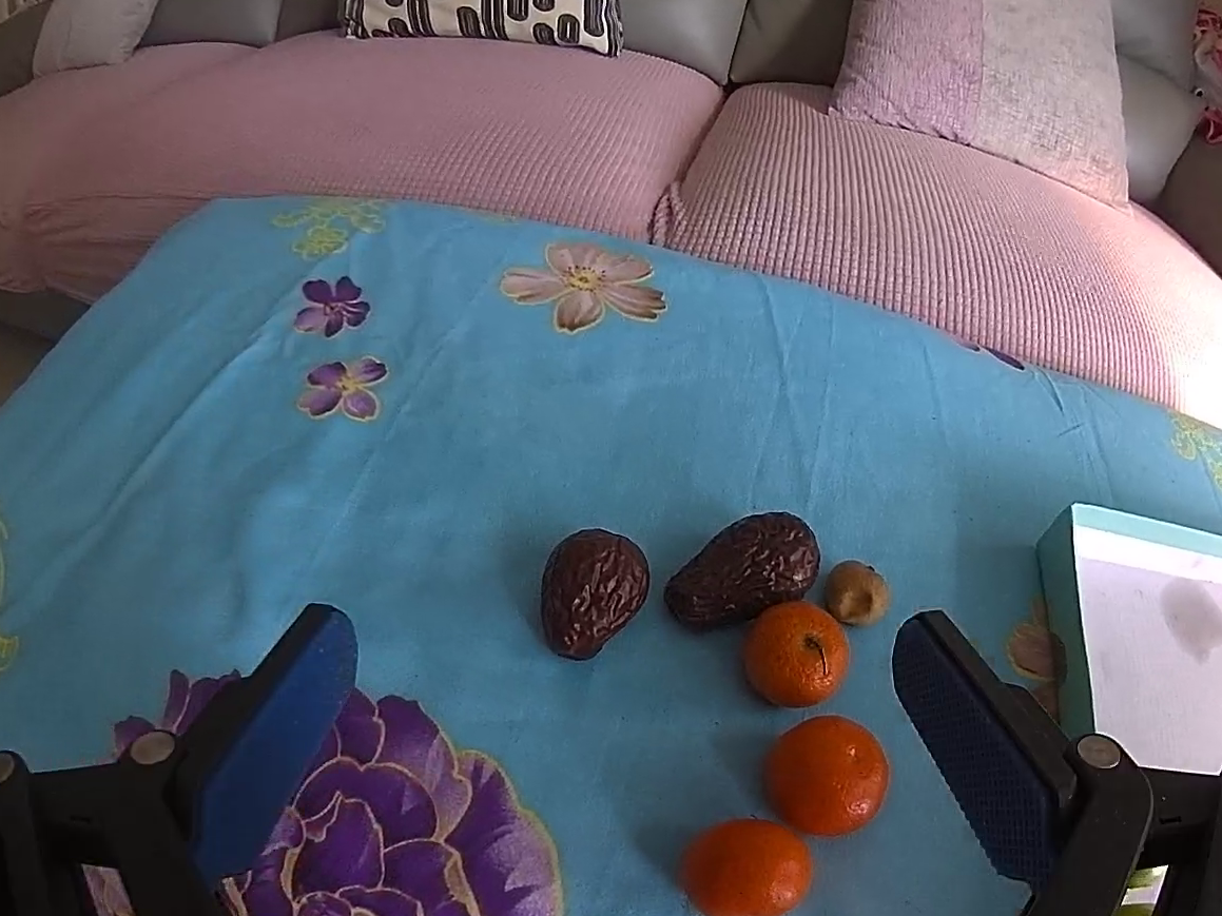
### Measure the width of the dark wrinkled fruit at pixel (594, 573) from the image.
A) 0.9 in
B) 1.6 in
B) 1.6 in

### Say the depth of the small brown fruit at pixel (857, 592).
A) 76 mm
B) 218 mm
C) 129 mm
B) 218 mm

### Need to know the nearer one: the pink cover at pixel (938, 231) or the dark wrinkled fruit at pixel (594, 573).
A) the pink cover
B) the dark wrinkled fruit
B) the dark wrinkled fruit

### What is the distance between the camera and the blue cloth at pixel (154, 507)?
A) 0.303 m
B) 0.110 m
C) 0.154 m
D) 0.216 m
D) 0.216 m

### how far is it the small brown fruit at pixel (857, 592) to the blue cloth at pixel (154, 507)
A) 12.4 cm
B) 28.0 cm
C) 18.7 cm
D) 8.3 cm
B) 28.0 cm

